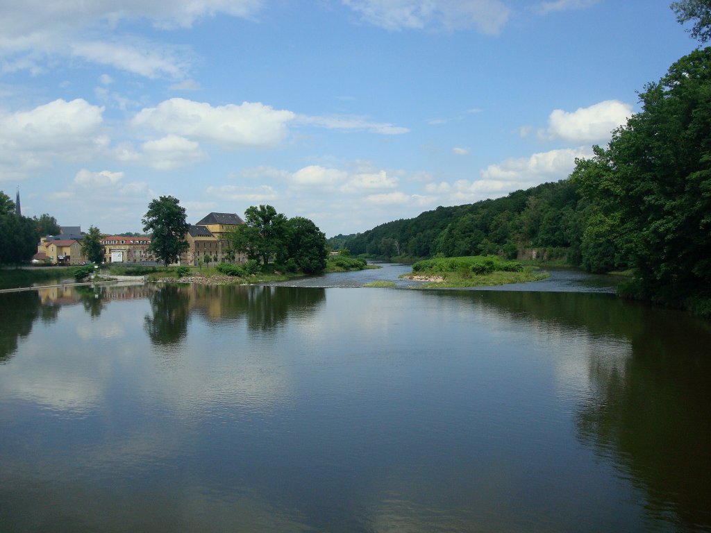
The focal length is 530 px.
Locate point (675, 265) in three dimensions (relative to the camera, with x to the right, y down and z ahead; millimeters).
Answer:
(16788, -55, 27875)

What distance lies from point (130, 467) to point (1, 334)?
63.0 ft

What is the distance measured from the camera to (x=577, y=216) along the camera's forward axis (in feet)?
254

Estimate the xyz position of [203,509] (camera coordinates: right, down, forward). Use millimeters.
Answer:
(-2435, 3906, 8539)

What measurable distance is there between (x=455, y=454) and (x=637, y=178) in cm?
2418

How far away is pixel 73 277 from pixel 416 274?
42.6 meters

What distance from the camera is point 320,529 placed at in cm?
795

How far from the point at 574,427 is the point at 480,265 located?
165 ft

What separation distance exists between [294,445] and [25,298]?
135ft

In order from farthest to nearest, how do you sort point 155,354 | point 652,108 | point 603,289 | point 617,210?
1. point 603,289
2. point 617,210
3. point 652,108
4. point 155,354

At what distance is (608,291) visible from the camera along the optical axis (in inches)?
1721

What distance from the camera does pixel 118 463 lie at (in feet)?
33.6

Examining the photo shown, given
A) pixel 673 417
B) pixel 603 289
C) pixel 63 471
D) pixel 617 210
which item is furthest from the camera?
pixel 603 289

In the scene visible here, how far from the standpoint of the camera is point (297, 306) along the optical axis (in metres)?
36.3

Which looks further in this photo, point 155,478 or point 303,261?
point 303,261

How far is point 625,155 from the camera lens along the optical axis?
2952cm

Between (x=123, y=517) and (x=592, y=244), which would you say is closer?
(x=123, y=517)

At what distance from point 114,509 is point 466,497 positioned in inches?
226

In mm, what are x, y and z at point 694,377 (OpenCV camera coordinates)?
(10001, 3286, 15688)

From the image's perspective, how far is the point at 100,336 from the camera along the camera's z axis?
24.4 metres

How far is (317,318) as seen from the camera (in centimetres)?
2972

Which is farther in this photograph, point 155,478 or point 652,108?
point 652,108

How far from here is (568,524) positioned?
7.98m
